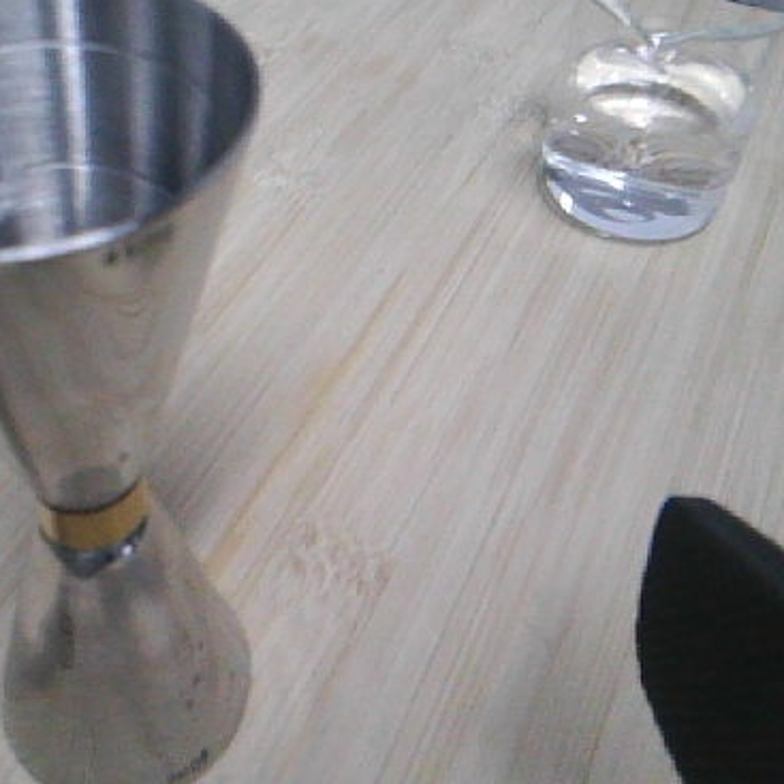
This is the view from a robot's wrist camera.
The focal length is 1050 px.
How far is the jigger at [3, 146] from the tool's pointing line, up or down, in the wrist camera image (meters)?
0.04 up

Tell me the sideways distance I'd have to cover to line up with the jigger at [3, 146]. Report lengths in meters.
0.03 left

